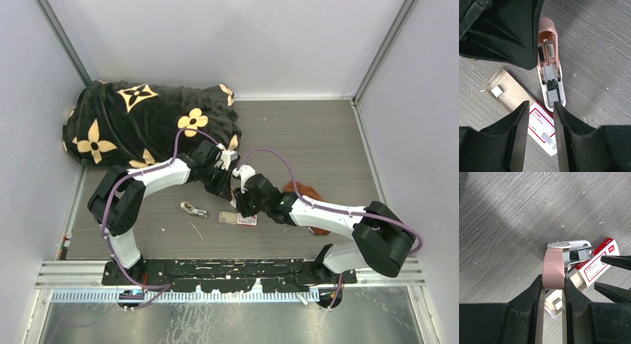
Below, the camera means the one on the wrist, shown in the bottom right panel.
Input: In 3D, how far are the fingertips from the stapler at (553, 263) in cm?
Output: 4.1 cm.
